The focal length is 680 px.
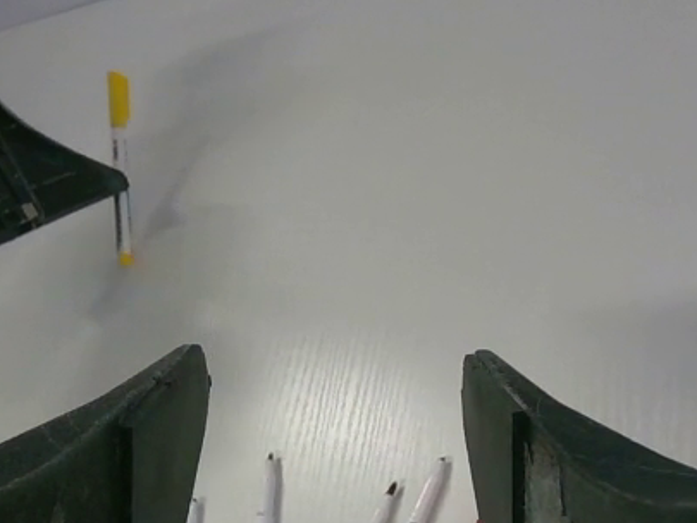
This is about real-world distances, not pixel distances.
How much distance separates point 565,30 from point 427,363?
0.231 m

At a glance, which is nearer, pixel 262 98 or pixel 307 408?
pixel 307 408

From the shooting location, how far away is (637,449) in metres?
0.086

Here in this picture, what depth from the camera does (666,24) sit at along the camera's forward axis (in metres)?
0.393

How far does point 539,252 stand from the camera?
14.06 inches

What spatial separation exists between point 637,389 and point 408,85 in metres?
0.254

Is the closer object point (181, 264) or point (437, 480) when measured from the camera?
point (437, 480)

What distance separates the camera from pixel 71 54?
2.236ft

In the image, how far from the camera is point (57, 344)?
1.576 ft

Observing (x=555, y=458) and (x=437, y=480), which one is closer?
(x=555, y=458)

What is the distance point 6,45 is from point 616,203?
68.7 cm

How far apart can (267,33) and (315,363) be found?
0.992ft

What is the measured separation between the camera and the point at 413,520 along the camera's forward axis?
12.11 inches

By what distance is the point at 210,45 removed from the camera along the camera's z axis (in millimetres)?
581

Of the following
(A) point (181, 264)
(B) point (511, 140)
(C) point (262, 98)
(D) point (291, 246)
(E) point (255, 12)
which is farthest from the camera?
(E) point (255, 12)

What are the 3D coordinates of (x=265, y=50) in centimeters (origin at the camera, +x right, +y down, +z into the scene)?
(-6.6, -16.8, 54.6)

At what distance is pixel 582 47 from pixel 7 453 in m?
0.404

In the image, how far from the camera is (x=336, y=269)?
1.338 feet

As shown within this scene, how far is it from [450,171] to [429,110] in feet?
0.177

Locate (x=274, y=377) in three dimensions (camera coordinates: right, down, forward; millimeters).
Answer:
(-42, 67, 388)

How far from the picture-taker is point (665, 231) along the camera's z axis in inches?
13.11

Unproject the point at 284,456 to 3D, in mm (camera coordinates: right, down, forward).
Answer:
(-34, 105, 360)

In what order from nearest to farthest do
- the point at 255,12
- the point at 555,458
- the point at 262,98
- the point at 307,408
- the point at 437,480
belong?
the point at 555,458 < the point at 437,480 < the point at 307,408 < the point at 262,98 < the point at 255,12
